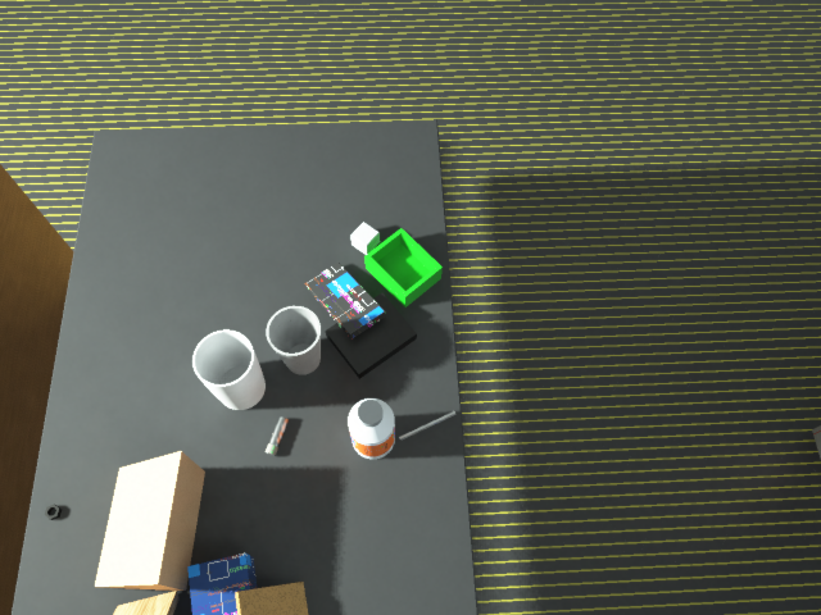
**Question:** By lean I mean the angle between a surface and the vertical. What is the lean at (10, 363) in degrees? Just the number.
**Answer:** 0

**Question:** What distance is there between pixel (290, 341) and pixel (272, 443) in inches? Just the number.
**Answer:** 6

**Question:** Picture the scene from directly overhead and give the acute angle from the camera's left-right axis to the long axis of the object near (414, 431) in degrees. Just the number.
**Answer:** 26

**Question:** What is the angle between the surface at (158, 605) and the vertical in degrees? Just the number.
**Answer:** 30

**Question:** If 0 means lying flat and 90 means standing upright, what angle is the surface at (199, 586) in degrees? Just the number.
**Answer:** 0

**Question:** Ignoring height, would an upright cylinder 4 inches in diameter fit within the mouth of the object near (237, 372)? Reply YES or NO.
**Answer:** NO.

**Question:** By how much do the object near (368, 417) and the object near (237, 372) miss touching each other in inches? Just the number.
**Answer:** 5

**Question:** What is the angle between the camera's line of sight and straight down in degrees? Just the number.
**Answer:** 25

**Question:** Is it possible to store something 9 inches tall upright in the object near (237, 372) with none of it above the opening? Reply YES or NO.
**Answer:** NO.

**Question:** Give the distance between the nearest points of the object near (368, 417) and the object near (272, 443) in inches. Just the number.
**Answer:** 3

